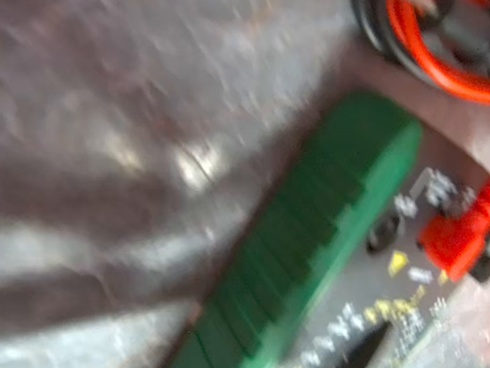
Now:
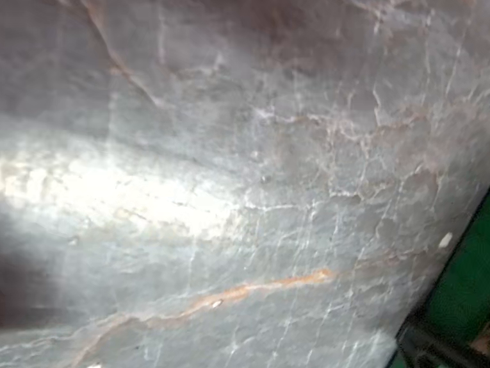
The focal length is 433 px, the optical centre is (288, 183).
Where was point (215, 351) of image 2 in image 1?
out of view
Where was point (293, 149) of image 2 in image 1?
out of view
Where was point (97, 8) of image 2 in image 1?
out of view
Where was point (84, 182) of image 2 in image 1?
out of view
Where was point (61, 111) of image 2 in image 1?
out of view
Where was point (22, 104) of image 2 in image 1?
out of view
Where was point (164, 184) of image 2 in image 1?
out of view
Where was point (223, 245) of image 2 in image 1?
out of view
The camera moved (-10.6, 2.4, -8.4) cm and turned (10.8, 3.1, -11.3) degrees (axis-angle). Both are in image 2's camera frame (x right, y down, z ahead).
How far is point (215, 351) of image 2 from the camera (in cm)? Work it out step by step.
Same point in image 1: out of view, so can't triangulate
Estimated depth ≈ 14.6 cm
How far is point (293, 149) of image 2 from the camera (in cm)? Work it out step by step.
Same point in image 1: out of view, so can't triangulate
Estimated depth ≈ 12.0 cm
